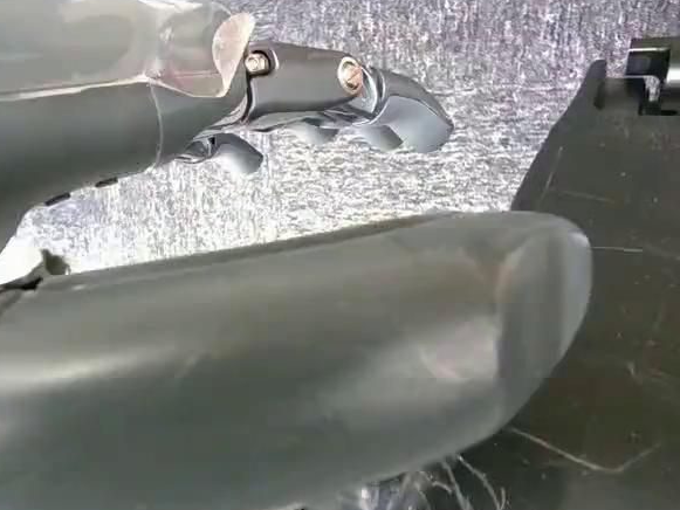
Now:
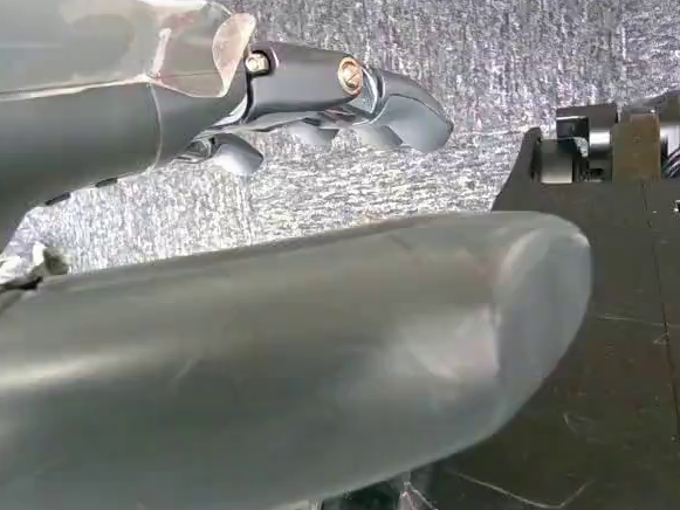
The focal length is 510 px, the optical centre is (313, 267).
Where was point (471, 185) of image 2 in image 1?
[504, 142]
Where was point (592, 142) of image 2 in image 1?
[670, 79]
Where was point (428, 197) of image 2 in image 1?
[457, 150]
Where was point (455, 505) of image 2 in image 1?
[485, 455]
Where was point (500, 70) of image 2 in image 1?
[553, 19]
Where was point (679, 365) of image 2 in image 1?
out of view
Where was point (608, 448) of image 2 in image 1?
out of view
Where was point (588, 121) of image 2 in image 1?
[669, 53]
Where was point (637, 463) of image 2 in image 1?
out of view
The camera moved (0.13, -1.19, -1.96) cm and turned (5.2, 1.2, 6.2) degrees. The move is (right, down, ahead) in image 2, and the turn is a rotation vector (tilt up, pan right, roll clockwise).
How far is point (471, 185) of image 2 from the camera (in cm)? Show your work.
Match in image 1: (504, 142)
Lens distortion: small
Without the rotation = (504, 142) rotated by (-5.2, -1.2, -6.2) degrees = (477, 172)
Parallax in y = 172 - 185 = -13 px
Pixels from centre = 172 - 267 = -95 px
Depth = (focal length · move down - pixels from centre · move ahead) / parallax = (510 · (-1.19) - (-95) · (-1.96)) / (-13) = (-606.9 - 186.2) / (-13) = -793.1 / (-13) = 61.0 cm
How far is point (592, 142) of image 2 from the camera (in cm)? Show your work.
Match in image 1: (670, 79)
Lens distortion: small
Without the rotation = (670, 79) rotated by (-5.2, -1.2, -6.2) degrees = (625, 97)
Parallax in y = 97 - 142 = -45 px
Pixels from centre = 97 - 267 = -170 px
Depth = (focal length · move down - pixels from centre · move ahead) / parallax = (510 · (-1.19) - (-170) · (-1.96)) / (-45) = (-606.9 - 333.2) / (-45) = -940.1 / (-45) = 20.9 cm
